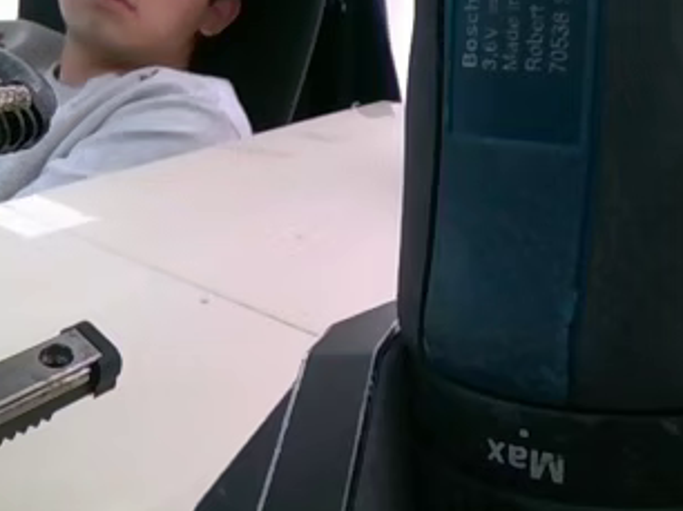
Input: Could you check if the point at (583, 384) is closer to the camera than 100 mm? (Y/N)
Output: Y
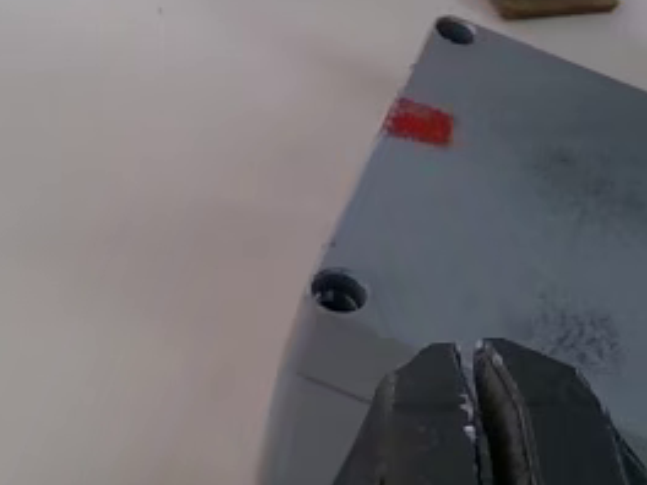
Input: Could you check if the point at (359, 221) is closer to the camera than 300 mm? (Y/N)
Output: Y
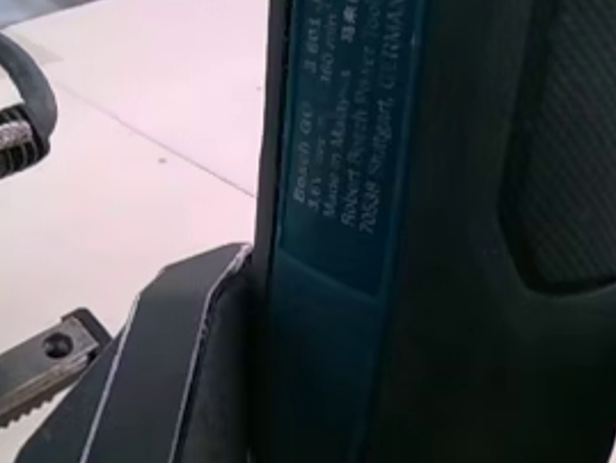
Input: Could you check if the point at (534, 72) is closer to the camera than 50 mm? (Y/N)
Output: N
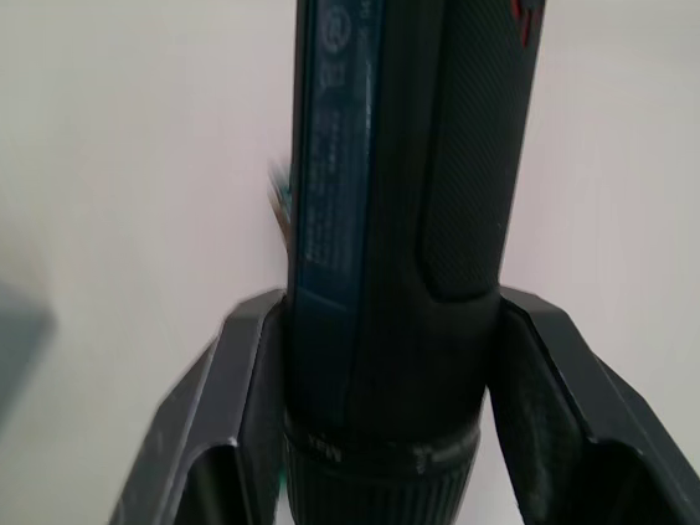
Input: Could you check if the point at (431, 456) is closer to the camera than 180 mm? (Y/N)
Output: Y
